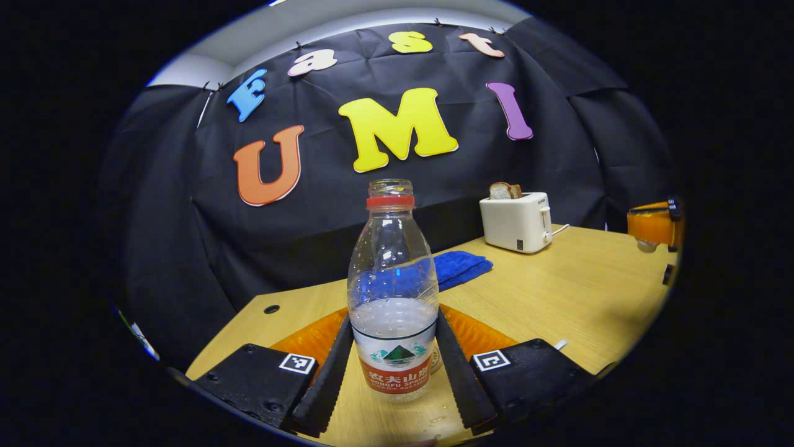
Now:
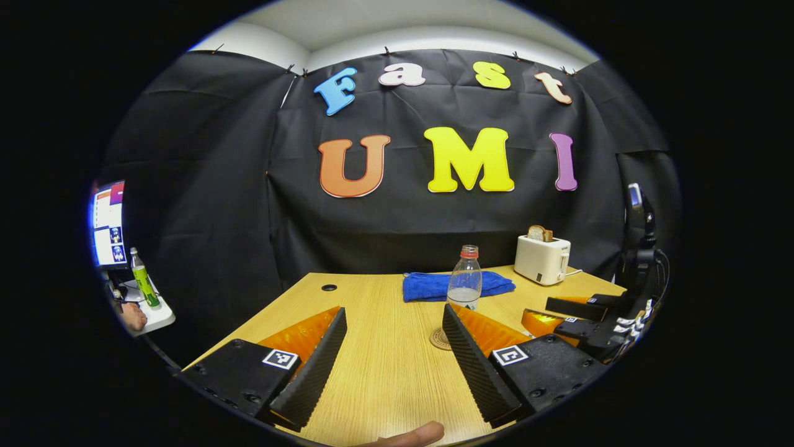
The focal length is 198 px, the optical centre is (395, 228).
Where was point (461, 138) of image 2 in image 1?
[382, 105]
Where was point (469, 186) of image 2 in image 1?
[402, 155]
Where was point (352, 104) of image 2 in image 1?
[262, 104]
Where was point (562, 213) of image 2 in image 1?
[525, 166]
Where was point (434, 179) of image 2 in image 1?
[359, 157]
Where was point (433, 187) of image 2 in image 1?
[360, 167]
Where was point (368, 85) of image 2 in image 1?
[278, 81]
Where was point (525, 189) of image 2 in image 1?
[472, 145]
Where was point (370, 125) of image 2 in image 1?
[282, 119]
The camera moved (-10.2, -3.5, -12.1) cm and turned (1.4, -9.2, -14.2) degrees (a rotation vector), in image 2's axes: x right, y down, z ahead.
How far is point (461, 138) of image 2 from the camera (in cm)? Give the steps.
Same point in image 1: (382, 105)
Lens distortion: too large to triangulate
Estimated depth ≈ 65.4 cm
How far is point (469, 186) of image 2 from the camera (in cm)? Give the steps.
Same point in image 1: (402, 155)
Lens distortion: too large to triangulate
Estimated depth ≈ 66.5 cm
